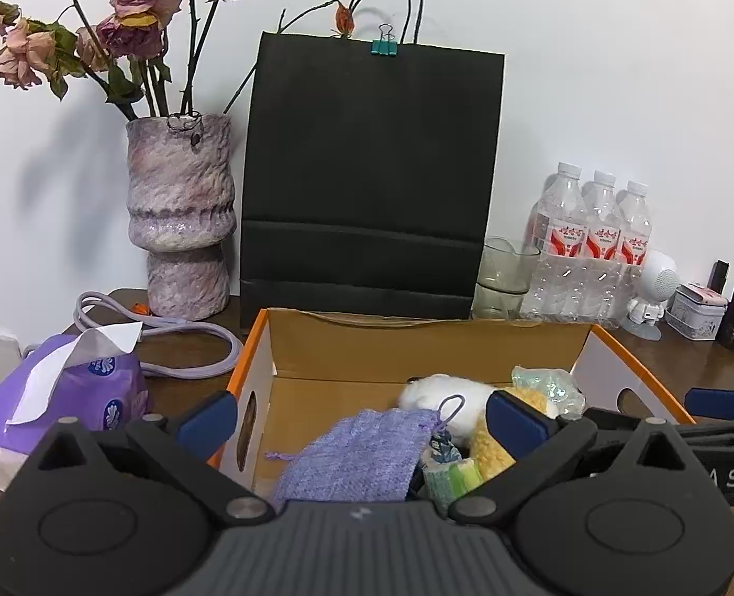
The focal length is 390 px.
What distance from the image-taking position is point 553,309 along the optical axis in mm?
512

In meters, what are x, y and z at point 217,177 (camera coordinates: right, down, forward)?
(-0.163, -0.131, 0.391)

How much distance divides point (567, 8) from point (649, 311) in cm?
47.3

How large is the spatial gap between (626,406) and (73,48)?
652 millimetres

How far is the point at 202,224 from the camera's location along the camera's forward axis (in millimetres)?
390

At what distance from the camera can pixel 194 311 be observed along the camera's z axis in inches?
16.97

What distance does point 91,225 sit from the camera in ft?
1.612

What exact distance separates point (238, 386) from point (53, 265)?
55.0cm

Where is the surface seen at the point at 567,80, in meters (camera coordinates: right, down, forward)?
(0.274, -0.296, 0.424)

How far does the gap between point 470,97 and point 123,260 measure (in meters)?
0.524

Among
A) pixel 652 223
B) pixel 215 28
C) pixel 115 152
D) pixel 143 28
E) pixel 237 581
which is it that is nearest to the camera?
pixel 237 581

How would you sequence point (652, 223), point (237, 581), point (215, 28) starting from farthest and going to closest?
point (652, 223) → point (215, 28) → point (237, 581)

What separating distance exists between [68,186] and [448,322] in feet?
1.935

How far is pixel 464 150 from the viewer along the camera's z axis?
0.360 metres

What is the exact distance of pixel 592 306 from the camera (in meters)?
0.511

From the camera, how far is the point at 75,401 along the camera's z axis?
19.1cm

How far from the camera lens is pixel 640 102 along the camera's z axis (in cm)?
42.8

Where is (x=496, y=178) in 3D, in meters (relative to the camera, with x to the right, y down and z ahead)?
(0.172, -0.159, 0.484)

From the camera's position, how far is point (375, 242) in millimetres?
398

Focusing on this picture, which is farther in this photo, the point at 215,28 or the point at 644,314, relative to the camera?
the point at 644,314

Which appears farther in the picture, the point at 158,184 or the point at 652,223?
the point at 652,223

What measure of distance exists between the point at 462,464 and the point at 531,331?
0.203 meters

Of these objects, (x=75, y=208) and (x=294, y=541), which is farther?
(x=75, y=208)
